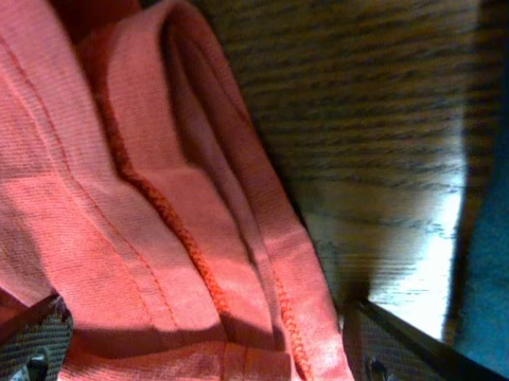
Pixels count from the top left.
the navy garment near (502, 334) side-to-side offset from the jaws (centimeters; use signs: + is right) = +7
the navy garment depth value (centimeters) = 8
